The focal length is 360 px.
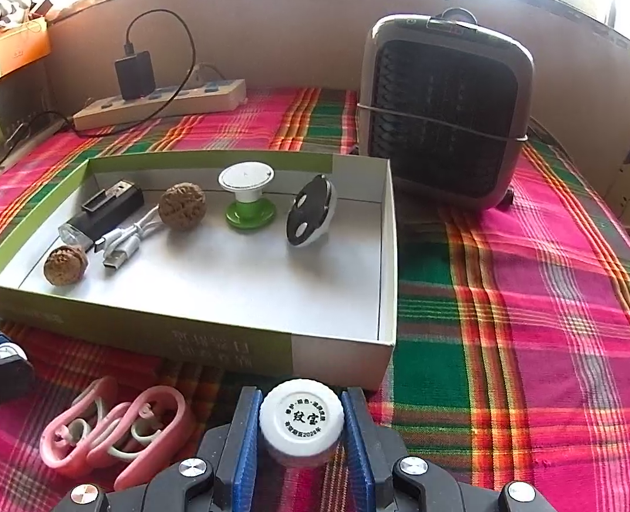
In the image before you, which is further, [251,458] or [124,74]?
[124,74]

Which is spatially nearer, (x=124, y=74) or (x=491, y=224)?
(x=491, y=224)

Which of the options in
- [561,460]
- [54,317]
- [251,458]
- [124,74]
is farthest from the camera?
[124,74]

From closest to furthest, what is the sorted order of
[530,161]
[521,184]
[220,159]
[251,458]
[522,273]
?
[251,458] < [522,273] < [220,159] < [521,184] < [530,161]

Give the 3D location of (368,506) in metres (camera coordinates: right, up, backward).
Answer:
(0.013, -0.054, -0.065)

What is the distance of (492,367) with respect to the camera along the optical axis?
0.503 feet

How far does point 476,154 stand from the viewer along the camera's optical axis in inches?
8.42

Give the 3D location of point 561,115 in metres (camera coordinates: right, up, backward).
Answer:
(0.386, 0.237, -0.443)

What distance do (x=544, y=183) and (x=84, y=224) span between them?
1.326 feet

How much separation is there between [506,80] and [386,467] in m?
0.217

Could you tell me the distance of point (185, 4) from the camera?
1.379 feet

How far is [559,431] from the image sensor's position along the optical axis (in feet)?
0.412

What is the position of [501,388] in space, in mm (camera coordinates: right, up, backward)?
(89, -59, -145)

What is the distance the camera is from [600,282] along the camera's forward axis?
203mm

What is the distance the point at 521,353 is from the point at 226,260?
0.171 metres

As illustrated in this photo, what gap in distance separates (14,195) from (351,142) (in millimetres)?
366

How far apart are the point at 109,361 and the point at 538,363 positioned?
21.7cm

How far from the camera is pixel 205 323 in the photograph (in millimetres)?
128

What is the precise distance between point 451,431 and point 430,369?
32mm

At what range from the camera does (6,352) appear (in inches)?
4.35

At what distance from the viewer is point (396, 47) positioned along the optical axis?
201mm

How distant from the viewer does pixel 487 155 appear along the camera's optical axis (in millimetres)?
211
